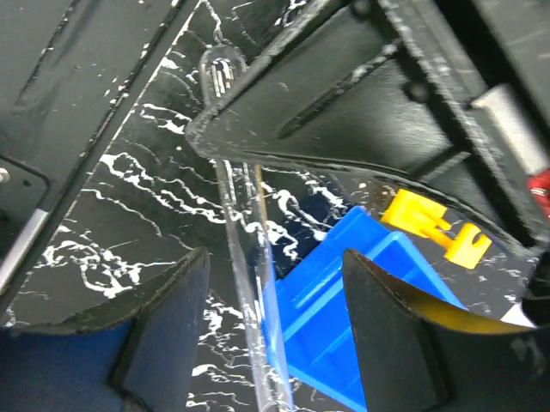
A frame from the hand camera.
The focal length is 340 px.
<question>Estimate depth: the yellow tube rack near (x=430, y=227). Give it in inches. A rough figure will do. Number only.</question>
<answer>17</answer>
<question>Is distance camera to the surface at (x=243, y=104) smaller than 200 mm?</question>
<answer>Yes.</answer>
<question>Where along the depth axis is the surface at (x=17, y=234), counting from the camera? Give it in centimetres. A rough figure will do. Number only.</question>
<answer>32</answer>
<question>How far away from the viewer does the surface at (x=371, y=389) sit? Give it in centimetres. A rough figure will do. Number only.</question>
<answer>10</answer>
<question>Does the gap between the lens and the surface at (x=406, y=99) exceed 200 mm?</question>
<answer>No.</answer>
